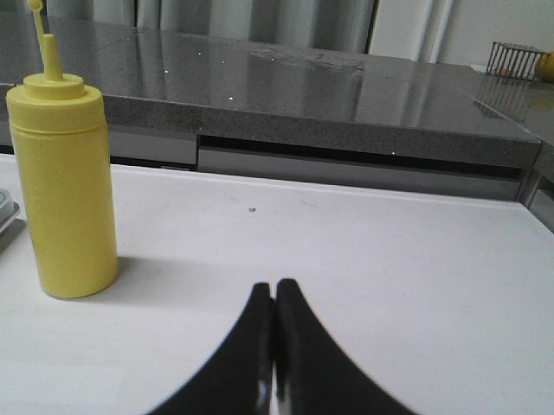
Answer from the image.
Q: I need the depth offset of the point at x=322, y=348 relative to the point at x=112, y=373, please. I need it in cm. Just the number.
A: -21.1
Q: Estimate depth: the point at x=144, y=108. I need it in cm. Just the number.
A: 54.0
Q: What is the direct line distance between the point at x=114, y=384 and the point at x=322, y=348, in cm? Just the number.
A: 25.2
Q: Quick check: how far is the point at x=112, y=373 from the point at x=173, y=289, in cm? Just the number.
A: 9.3
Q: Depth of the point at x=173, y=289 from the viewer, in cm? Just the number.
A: 37.2
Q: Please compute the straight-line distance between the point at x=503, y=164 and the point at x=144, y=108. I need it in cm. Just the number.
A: 47.6
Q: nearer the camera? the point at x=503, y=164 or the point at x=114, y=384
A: point at x=114, y=384
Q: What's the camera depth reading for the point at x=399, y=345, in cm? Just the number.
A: 34.1
